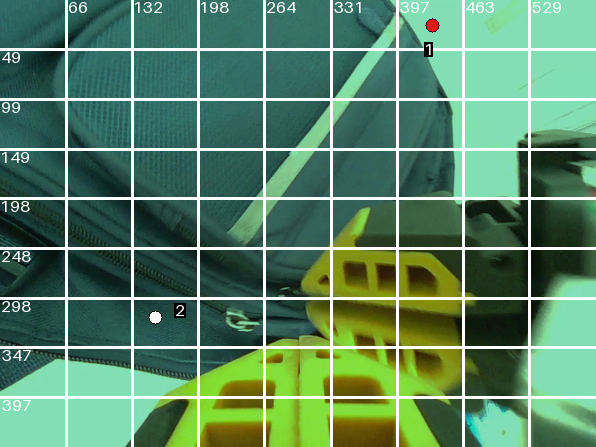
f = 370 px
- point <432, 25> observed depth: 47.0 centimetres
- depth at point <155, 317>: 16.5 centimetres
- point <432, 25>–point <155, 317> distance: 49.1 centimetres
